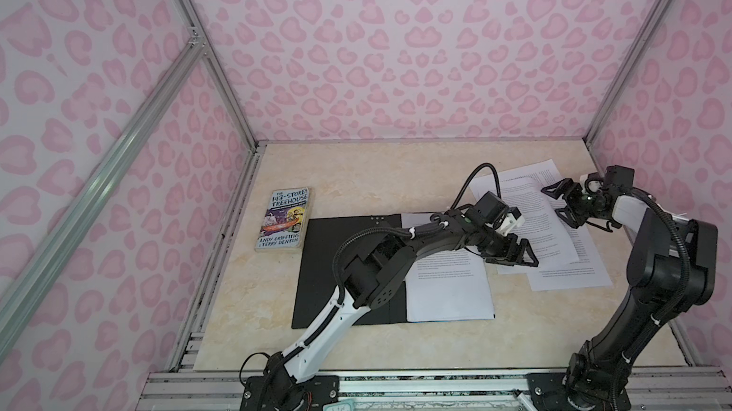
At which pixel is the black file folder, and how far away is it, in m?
(322, 231), 1.037 m
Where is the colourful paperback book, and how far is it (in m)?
(282, 228), 0.987 m
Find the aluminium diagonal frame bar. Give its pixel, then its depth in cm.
(77, 215), 57.8 cm
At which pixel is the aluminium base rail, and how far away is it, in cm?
(189, 394), 76.3 cm
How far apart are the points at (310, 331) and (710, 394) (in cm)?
84.5
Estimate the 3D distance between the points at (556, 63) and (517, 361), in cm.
81.6
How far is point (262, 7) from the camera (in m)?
0.920
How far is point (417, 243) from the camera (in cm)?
63.0
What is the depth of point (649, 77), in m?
0.986
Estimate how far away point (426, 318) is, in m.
0.850
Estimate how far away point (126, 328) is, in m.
0.723
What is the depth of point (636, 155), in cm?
104.5
